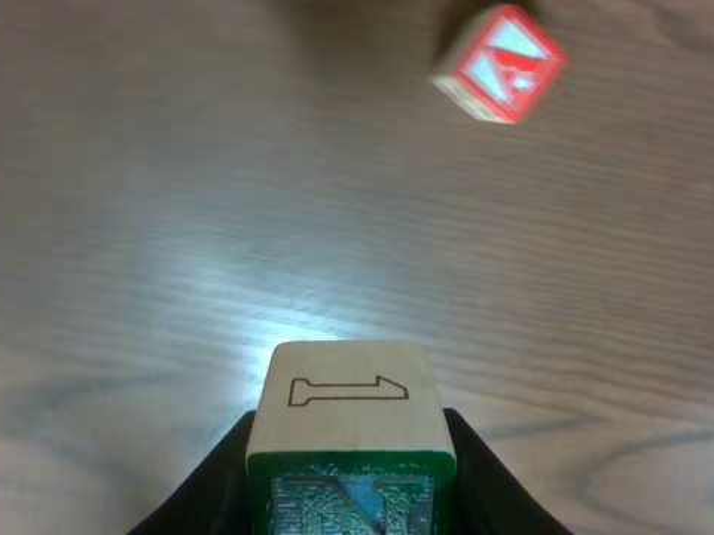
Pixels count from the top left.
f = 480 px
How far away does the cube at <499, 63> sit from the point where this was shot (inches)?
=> The depth is 6.6 inches.
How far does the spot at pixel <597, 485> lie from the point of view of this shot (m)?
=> The camera is 0.278 meters from the spot at pixel <597, 485>.
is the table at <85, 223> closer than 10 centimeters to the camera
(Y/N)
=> N.
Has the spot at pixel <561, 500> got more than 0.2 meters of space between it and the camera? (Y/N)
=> Y.
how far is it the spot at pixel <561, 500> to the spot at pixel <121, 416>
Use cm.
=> It's about 24.6 centimeters.
